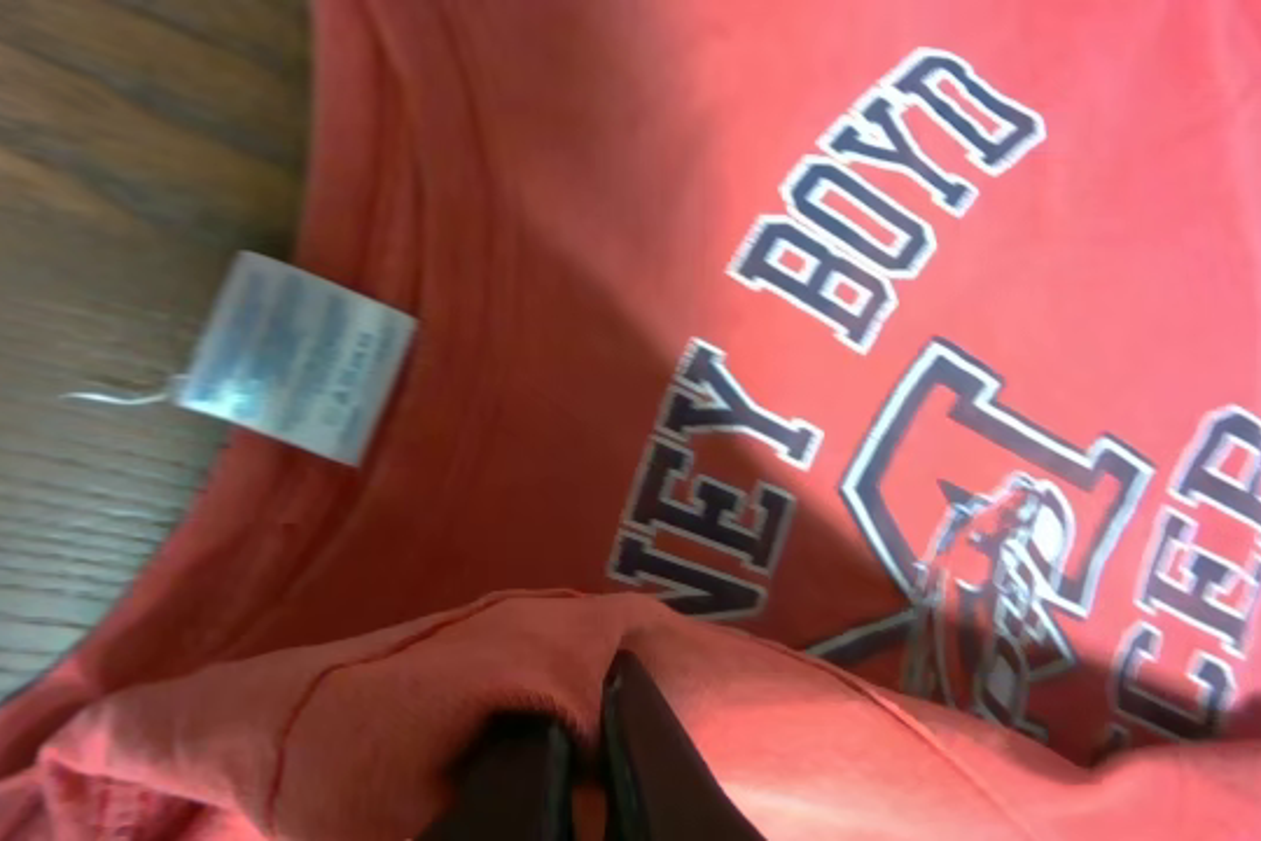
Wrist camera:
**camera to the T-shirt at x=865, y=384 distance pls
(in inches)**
Depth: 7.9 in.

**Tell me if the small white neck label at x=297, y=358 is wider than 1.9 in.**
No.

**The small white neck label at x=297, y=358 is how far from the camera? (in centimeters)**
The depth is 14.9 cm.

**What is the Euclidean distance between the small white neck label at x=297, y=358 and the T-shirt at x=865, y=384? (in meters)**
The distance is about 0.140 m.

